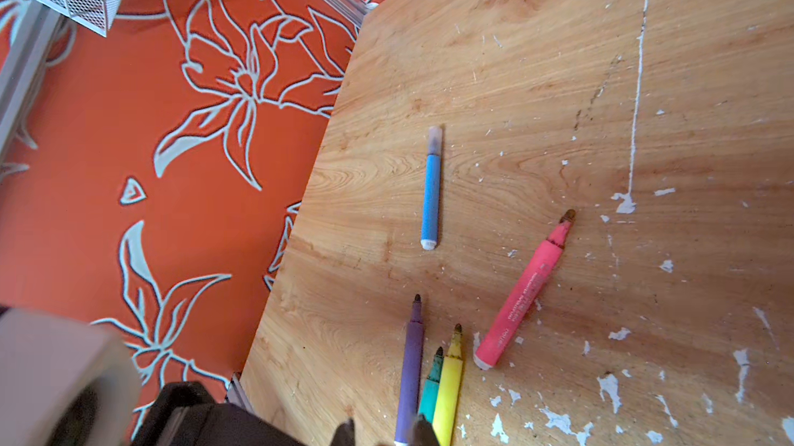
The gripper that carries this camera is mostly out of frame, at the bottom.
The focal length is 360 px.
How far forward is the pink pen, measured from the fingertips along where the gripper points? Answer in a sentence.
Answer:
Only counting the approach direction, the pink pen is forward of the fingertip plane by 5.8in.
L/R offset to the pink pen from the tips? Answer in a sentence.
Answer:
Measured left/right from the fingertips, the pink pen sits 4.0in right.
